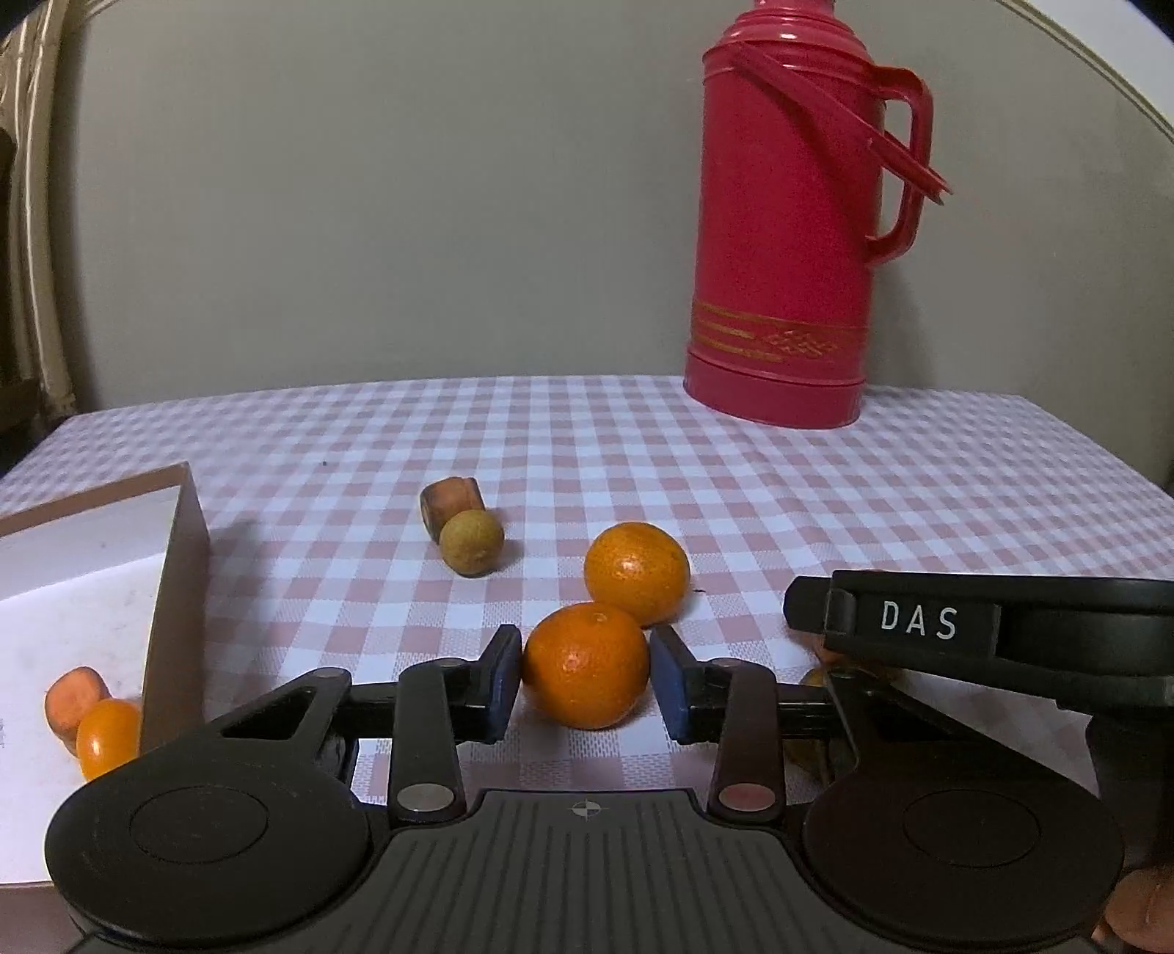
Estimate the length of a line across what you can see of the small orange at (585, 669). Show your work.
True size ≈ 3.5 cm
Edge pixels: (585, 603), (585, 729)
Apparent size = 729 - 603 = 126 px
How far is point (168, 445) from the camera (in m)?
0.338
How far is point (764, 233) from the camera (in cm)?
32.5
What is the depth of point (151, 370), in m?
0.452
